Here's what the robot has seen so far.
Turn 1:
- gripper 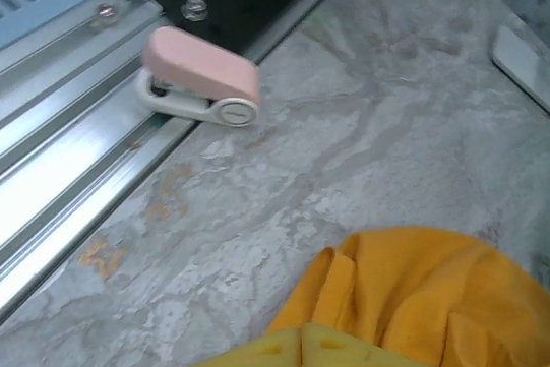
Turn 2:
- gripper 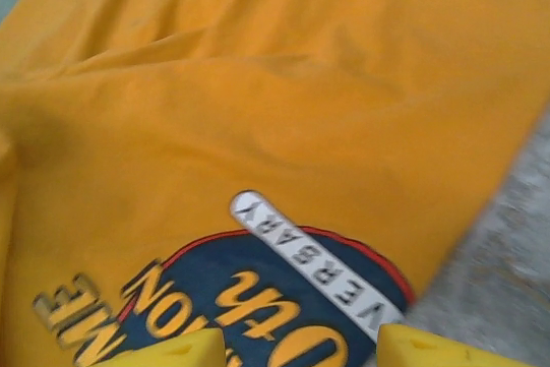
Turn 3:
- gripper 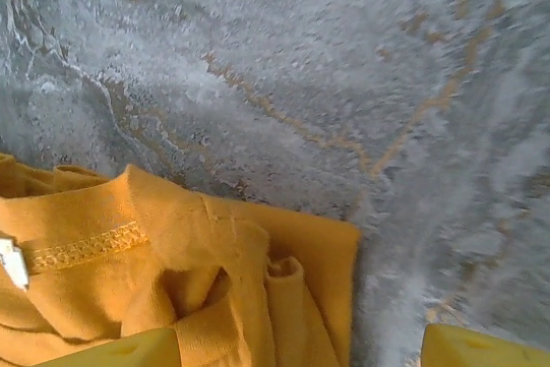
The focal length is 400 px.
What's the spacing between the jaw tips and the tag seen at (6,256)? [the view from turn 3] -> About 3.7 inches straight-line.
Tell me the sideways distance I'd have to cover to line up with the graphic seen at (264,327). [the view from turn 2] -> About 0.6 inches left.
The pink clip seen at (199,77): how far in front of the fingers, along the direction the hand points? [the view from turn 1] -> The pink clip seen at (199,77): 5.2 inches.
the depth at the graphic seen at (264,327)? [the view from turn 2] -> The camera is 7.4 inches from the graphic seen at (264,327).
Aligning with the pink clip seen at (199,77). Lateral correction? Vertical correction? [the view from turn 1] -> Shift it 1.9 inches left and 1.6 inches up.
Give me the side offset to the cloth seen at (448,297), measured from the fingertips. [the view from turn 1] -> About 3.4 inches right.
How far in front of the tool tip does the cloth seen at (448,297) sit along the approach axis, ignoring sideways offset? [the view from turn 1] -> About 4.5 inches, forward only.
